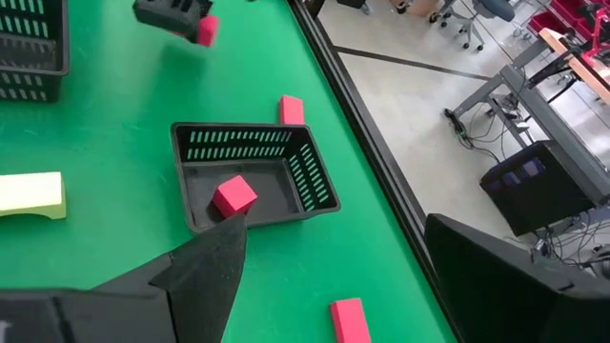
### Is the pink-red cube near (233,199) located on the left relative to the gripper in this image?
Yes

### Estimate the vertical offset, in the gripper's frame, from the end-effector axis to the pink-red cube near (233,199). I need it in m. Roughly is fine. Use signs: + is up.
-0.07

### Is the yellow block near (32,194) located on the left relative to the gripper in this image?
Yes

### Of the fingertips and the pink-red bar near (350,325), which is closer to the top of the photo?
The fingertips

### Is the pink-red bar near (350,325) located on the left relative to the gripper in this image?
No

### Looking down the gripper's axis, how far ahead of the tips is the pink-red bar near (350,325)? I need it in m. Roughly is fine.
0.13

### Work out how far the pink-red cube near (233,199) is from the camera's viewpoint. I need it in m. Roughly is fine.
0.29

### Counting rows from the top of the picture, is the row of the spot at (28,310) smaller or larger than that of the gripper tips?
Larger

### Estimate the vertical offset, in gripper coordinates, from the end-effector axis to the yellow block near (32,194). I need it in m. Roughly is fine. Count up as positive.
-0.04

